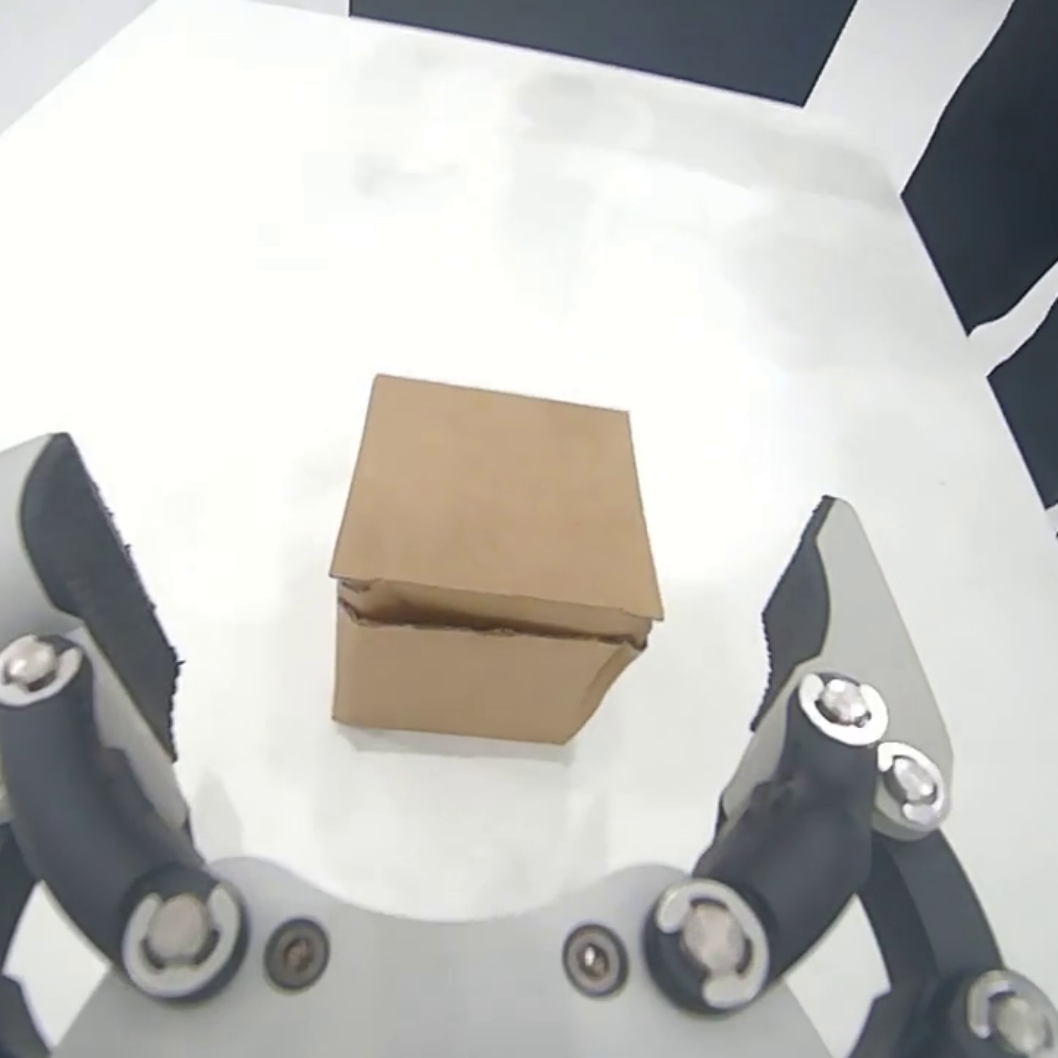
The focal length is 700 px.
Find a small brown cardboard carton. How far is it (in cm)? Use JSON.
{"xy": [490, 562], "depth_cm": 16.9}
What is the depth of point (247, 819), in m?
0.209
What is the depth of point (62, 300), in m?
0.337
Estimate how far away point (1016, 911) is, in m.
0.211
